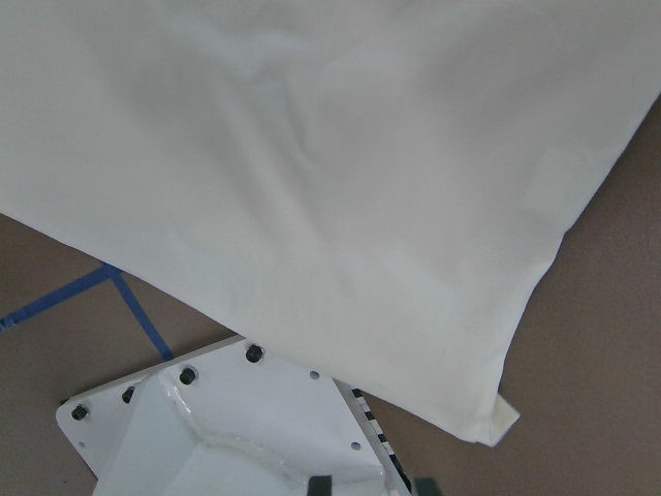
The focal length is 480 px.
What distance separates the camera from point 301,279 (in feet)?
0.993

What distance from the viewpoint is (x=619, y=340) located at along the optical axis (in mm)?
263

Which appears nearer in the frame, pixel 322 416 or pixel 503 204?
pixel 503 204

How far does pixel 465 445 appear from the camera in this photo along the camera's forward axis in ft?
1.037

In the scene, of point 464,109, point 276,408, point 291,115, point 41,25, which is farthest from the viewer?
point 276,408

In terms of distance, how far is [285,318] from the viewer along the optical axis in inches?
12.24

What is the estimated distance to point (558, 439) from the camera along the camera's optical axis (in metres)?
0.295

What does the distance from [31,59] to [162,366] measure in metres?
0.226

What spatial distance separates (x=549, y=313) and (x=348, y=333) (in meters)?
0.119

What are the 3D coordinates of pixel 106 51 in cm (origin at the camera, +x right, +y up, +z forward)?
(-13.5, 11.7, 28.5)

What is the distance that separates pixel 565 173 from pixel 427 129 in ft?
0.239

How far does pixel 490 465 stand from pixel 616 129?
22.1cm

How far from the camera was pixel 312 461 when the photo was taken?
1.161 feet

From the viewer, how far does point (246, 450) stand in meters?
0.367

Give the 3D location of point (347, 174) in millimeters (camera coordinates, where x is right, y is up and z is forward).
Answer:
(9, 41, 272)

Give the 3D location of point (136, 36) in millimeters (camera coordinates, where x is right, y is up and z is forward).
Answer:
(-113, 122, 277)

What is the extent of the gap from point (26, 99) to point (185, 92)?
0.389 ft

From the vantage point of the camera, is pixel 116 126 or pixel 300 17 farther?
pixel 116 126

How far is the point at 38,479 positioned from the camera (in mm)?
462

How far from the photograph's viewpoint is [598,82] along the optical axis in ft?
0.734

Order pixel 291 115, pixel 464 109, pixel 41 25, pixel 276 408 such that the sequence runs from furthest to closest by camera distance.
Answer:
pixel 276 408 > pixel 41 25 > pixel 291 115 > pixel 464 109

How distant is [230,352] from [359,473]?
0.128 m

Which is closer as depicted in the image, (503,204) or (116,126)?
(503,204)
